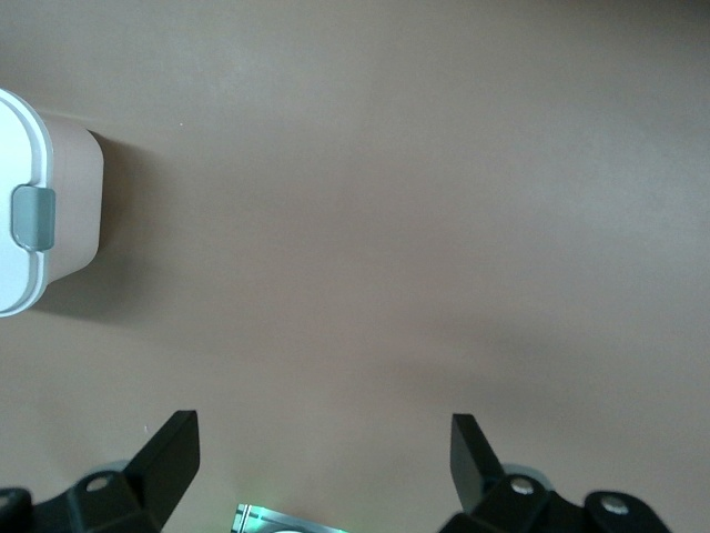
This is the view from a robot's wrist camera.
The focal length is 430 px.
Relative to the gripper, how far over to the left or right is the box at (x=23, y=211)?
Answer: 32 centimeters left to line up with the box at (x=23, y=211).
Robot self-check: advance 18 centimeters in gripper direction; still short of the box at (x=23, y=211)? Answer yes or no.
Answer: yes
